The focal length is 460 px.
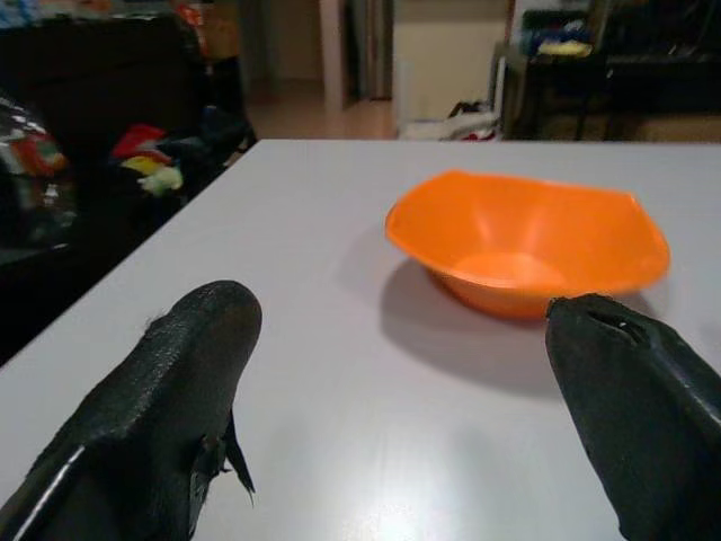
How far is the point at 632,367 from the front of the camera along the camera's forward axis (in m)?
0.073

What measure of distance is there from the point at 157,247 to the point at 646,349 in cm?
42.3

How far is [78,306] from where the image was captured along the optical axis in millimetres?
342

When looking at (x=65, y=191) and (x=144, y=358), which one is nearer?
(x=144, y=358)

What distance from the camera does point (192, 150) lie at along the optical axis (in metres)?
1.100

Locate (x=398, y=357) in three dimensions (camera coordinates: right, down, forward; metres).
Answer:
(0.020, 0.053, 0.286)

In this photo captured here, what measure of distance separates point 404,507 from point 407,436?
3.8 cm

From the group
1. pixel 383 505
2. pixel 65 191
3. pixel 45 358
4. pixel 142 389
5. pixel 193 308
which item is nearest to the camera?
pixel 142 389

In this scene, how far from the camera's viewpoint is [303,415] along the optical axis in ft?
0.814

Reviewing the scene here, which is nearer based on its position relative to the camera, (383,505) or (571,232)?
(383,505)

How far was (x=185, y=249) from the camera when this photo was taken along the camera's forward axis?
41.3 cm

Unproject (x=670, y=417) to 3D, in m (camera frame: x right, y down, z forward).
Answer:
(0.043, 0.020, 0.064)

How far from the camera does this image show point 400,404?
0.254 m

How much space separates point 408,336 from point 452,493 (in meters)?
0.111

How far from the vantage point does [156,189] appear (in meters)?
1.084

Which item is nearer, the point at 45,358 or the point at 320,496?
the point at 320,496

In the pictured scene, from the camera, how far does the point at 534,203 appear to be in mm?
372

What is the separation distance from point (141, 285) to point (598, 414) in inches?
14.14

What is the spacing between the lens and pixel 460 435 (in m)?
0.235

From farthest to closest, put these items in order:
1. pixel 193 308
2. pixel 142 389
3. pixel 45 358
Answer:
pixel 45 358 > pixel 193 308 > pixel 142 389

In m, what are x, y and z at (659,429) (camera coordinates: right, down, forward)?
(0.043, 0.023, 0.067)
